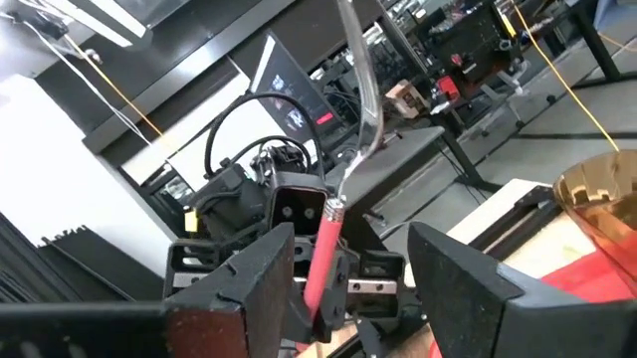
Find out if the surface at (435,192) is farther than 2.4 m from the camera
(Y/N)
Y
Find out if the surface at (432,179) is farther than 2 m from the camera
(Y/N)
Y
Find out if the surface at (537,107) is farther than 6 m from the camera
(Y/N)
N
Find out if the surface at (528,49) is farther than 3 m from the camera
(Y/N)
N
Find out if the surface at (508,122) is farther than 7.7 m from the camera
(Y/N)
N
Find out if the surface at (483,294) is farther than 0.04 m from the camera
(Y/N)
Y
